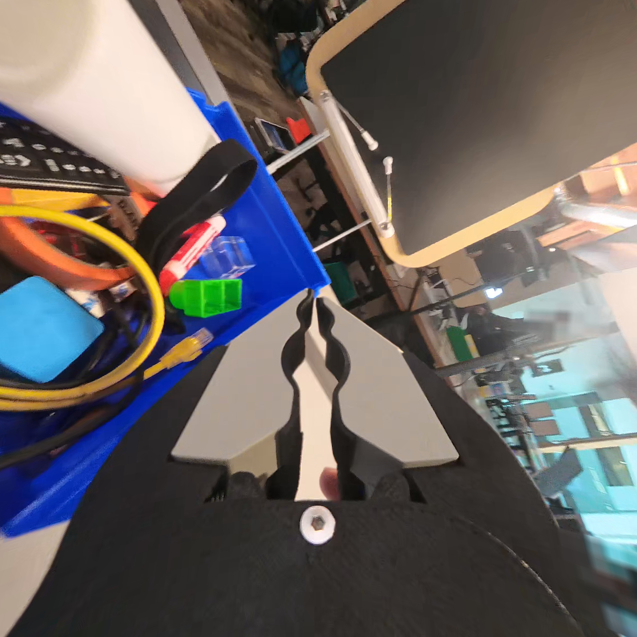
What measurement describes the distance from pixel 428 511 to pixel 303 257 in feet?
0.999

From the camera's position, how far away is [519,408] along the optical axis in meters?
4.619

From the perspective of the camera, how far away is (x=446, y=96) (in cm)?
38.5

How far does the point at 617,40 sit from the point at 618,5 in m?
0.040

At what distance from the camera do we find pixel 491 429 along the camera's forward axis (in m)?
0.072

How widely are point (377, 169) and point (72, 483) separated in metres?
0.447

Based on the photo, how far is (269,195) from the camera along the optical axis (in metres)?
0.321

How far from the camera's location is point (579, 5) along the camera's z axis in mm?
369

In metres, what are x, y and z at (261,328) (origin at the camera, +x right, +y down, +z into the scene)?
(-0.020, 0.003, 0.105)

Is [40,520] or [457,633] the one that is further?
[40,520]

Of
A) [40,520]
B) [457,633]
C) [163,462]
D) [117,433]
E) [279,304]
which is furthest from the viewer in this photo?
[279,304]

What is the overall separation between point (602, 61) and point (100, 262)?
0.622 metres

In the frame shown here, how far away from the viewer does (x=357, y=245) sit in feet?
5.437

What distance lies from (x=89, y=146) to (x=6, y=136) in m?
0.044

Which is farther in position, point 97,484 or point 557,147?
point 557,147

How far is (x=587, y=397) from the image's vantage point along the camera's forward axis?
495.6 centimetres

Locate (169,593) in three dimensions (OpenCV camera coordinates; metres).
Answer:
(-0.021, 0.040, 0.042)

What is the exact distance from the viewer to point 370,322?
1992mm

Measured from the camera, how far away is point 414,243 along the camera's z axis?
0.425 m

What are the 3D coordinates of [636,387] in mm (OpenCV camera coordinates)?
(5098, 1082, 4680)

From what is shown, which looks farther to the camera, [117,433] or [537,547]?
[117,433]

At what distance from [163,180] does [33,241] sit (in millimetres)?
83

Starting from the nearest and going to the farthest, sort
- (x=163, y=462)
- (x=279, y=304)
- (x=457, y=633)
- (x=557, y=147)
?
(x=457, y=633)
(x=163, y=462)
(x=279, y=304)
(x=557, y=147)
